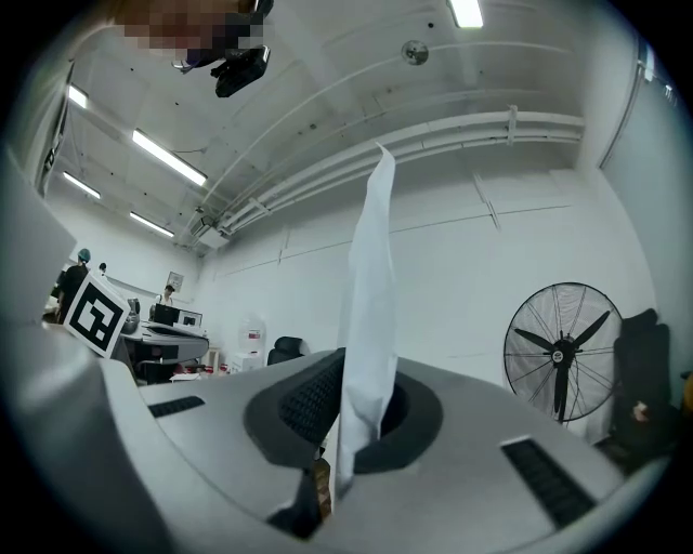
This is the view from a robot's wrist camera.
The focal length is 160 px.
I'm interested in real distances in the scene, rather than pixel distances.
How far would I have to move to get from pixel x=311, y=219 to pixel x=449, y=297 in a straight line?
2.02 metres
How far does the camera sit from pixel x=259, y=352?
1.90 metres
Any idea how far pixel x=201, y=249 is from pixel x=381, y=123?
6.39 metres
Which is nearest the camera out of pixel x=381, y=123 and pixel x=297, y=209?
Pixel x=381, y=123
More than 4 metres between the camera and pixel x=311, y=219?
No
